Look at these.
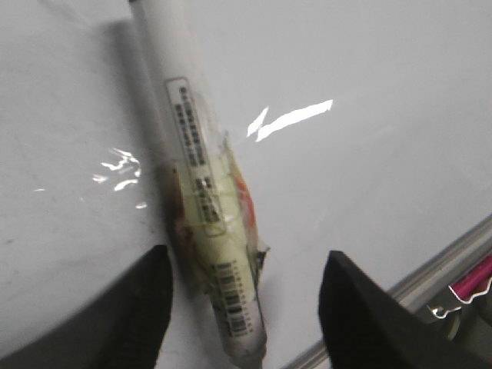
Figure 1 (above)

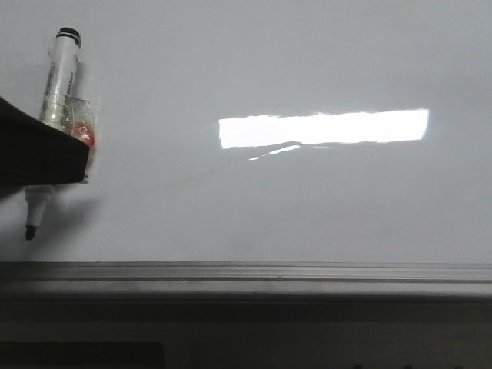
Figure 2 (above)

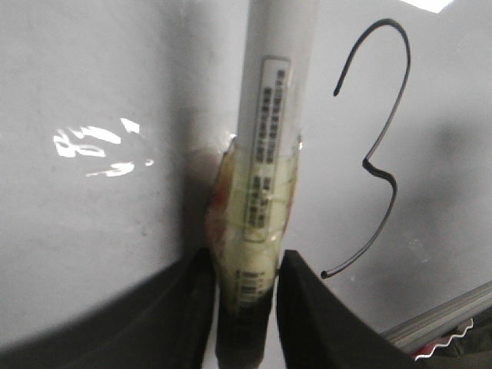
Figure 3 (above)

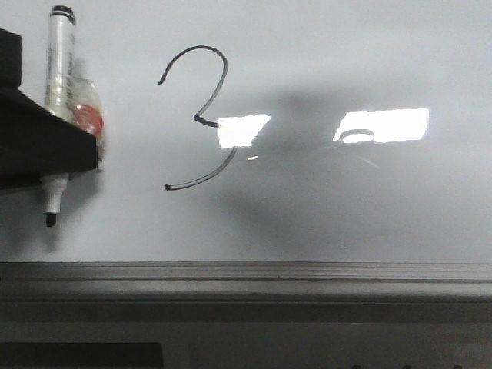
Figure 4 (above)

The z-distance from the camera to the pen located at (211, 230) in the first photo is 4 inches.
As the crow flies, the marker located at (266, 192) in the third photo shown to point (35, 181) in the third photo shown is 2 inches.
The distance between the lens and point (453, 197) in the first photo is 8 inches.
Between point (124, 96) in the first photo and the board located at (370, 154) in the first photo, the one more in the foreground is point (124, 96) in the first photo.
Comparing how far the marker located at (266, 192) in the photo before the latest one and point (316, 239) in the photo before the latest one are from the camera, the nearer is the marker located at (266, 192) in the photo before the latest one.
